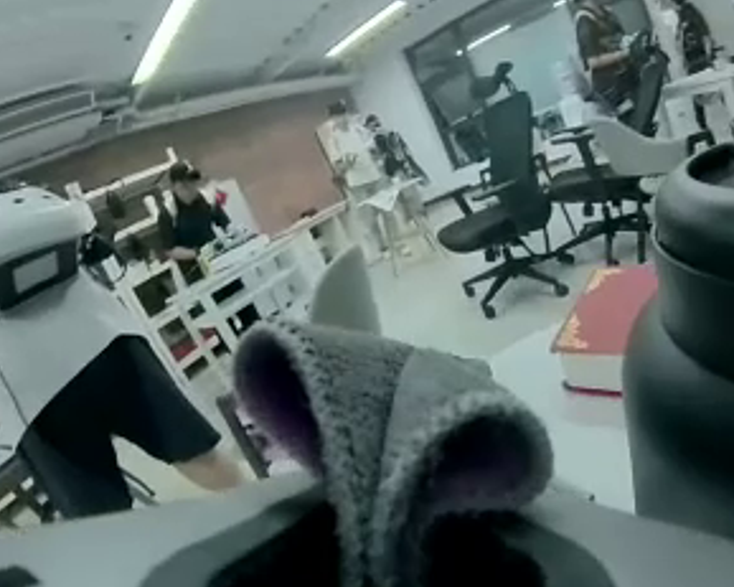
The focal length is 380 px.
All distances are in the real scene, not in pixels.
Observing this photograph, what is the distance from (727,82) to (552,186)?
106.0 cm

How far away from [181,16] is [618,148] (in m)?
2.81

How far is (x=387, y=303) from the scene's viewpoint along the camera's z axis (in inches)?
113.40

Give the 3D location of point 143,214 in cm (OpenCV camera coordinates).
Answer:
(-215.7, -74.1, 337.6)

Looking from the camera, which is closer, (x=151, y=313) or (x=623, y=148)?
(x=623, y=148)

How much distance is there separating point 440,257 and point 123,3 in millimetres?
3266

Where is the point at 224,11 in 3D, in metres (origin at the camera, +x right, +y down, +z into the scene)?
(-1.356, -2.596, 2.955)

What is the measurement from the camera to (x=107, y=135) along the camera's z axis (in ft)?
11.13

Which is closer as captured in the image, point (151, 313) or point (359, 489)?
point (359, 489)

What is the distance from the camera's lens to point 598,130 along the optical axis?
1332mm

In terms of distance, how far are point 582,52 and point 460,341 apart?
206.6 cm

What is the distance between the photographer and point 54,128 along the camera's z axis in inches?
107.93

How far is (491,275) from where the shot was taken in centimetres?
212.1

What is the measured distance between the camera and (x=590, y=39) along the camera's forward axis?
194.4 cm

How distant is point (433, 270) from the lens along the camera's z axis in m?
3.07

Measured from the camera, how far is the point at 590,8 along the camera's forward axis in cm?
185.9

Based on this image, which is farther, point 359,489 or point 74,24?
point 74,24
